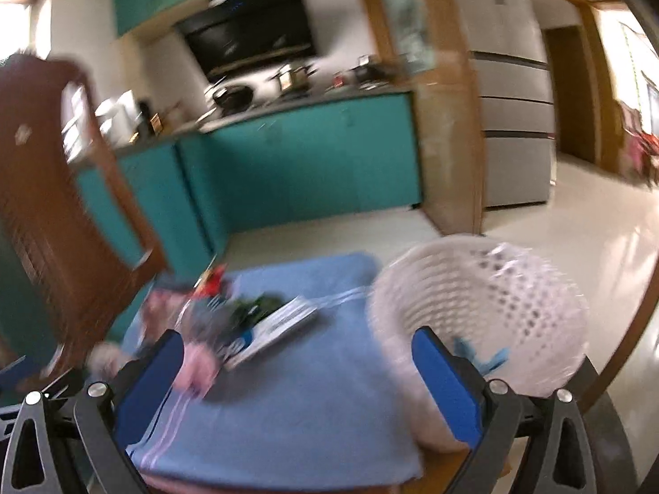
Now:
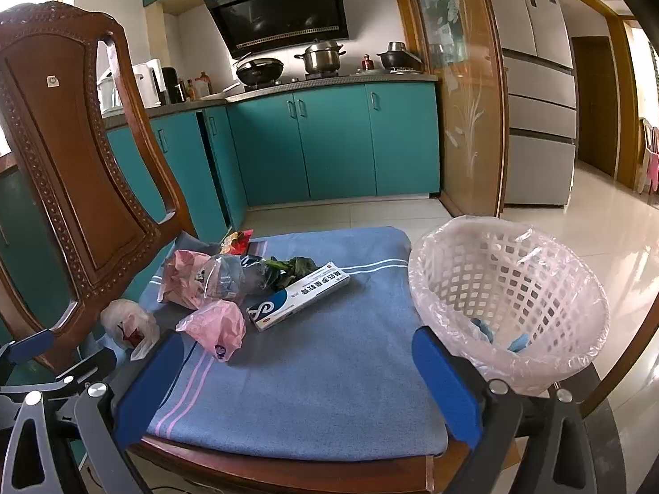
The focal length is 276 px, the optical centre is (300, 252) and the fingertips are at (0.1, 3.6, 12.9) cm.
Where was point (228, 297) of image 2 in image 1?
[200, 337]
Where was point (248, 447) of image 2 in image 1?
[222, 479]
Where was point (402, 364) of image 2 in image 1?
[365, 396]
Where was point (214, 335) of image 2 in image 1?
[189, 375]
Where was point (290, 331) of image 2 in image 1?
[259, 368]
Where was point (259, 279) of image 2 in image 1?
[229, 319]
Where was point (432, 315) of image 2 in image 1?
[395, 347]
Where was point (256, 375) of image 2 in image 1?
[228, 412]
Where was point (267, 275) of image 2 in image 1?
[236, 314]
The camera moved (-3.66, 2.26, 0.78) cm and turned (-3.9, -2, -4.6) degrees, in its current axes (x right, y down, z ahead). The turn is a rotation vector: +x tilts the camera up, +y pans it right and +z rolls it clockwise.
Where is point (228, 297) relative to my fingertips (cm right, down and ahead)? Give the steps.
In image 1: (200, 337)
Lens distortion: too large to triangulate
Depth by eye ~ 32.1 cm
Right of the camera ~ -8.6 cm
Down from the camera ~ 5.4 cm
Offset = (right, down, depth) - fingertips = (-8.6, 5.4, 32.1) - (0.1, 3.6, 12.9) = (-8.7, 1.8, 19.2) cm
Is that point where the fingertips would close? no
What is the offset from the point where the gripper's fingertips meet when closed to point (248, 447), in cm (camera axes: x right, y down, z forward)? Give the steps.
In image 1: (222, 479)
Lens distortion: too large to triangulate
Depth by eye ~ 18.6 cm
Right of the camera ~ -4.3 cm
Down from the camera ~ 16.4 cm
Offset = (right, down, depth) - fingertips = (-4.3, 16.4, 18.6) - (0.1, 3.6, 12.9) = (-4.4, 12.8, 5.7) cm
Is that point where the fingertips would close? no
